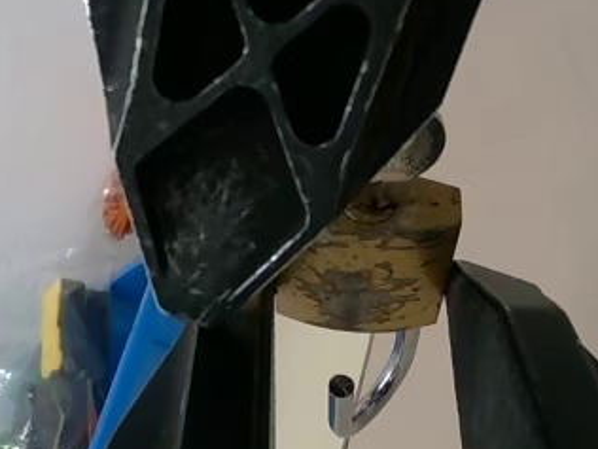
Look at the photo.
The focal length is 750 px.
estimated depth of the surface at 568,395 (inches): 2.6
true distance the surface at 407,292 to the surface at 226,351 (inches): 1.3
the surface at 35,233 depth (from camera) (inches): 24.4
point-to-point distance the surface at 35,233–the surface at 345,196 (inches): 23.7
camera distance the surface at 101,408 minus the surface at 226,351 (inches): 16.0
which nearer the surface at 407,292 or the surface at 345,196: surface at 345,196
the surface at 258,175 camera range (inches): 2.5
